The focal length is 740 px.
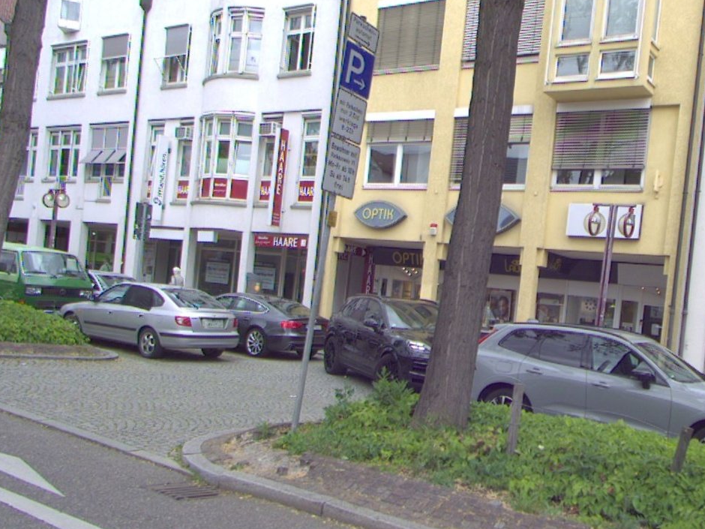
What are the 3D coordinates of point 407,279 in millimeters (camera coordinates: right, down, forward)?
(1948, 497, 25681)

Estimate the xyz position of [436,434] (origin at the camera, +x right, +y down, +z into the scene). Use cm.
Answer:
(78, 151, 677)

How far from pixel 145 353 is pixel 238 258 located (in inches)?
604

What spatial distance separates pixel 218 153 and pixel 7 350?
15.2 m

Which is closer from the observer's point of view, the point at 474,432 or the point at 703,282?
the point at 474,432

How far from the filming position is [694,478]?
5.15m

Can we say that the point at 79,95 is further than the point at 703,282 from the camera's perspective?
Yes

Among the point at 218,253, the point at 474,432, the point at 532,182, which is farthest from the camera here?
the point at 218,253

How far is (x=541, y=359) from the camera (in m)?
9.61

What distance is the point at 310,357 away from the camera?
1870 centimetres

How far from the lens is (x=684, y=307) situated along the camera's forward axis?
53.0 ft

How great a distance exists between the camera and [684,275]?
16248 mm

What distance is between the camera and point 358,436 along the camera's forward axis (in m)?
6.94

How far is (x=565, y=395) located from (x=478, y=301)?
9.18 ft

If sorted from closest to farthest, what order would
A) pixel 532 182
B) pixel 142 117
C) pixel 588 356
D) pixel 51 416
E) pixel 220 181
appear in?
pixel 51 416 < pixel 588 356 < pixel 532 182 < pixel 220 181 < pixel 142 117

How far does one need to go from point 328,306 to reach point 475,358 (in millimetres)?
16510

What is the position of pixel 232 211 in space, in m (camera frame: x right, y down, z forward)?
(-3.95, -1.69, 26.67)

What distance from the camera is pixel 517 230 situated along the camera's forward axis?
63.9 feet

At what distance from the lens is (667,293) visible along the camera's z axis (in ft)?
54.0

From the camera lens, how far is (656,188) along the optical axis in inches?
667

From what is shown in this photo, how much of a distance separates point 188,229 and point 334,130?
22147 mm

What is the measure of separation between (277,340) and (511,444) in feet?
37.4

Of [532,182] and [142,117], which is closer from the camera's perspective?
[532,182]
